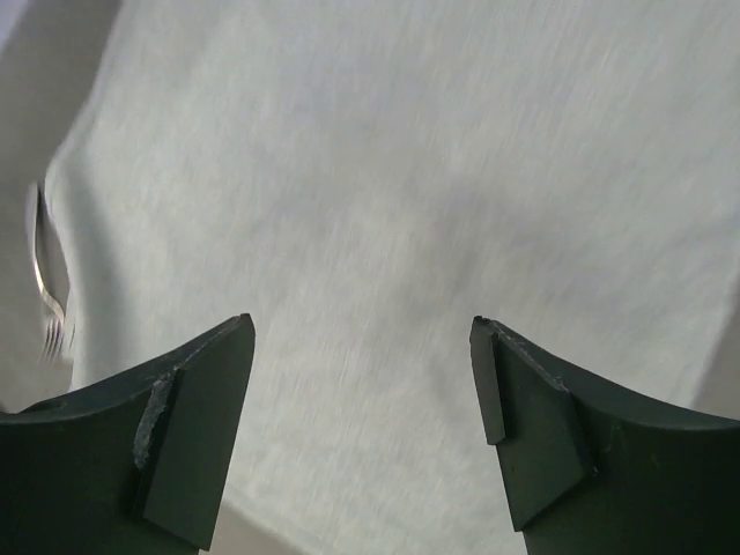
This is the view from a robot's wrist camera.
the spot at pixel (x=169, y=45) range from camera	14 in
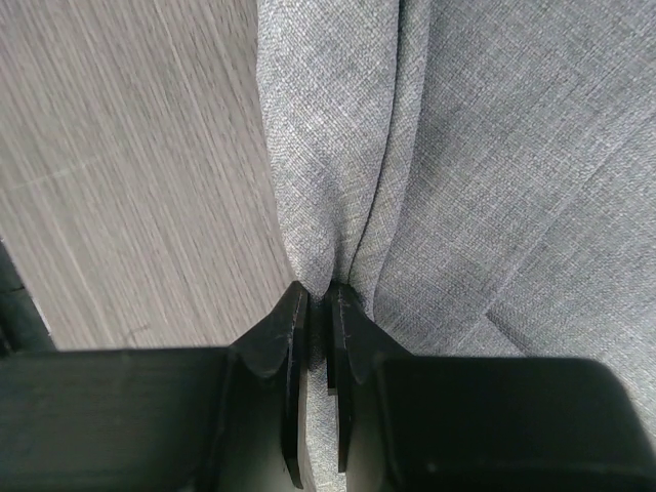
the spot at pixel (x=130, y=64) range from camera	6 in
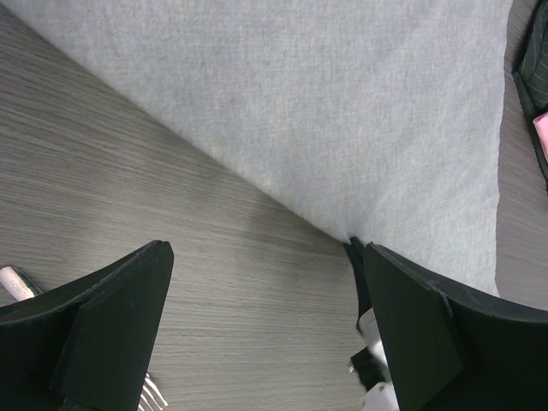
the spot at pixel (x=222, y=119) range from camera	10 in
